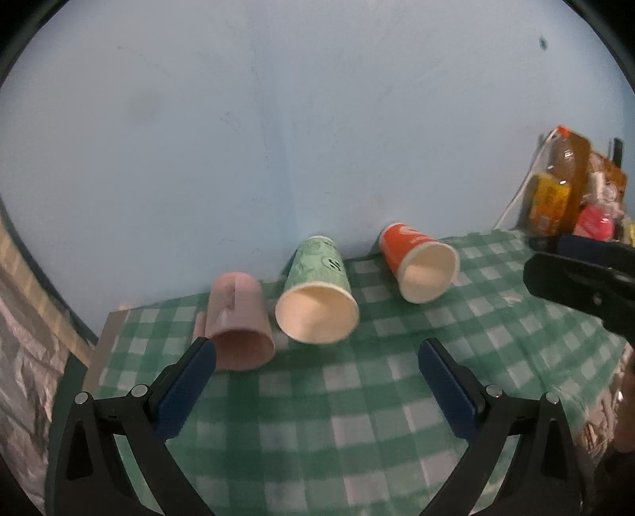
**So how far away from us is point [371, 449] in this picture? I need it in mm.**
about 170 mm

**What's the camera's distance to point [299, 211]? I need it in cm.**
about 32.1 cm

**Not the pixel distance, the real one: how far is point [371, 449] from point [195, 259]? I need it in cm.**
about 32.6 cm

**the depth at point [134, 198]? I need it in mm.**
about 250 mm

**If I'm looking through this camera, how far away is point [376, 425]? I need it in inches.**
about 7.4 in

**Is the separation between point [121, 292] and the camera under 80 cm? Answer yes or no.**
yes

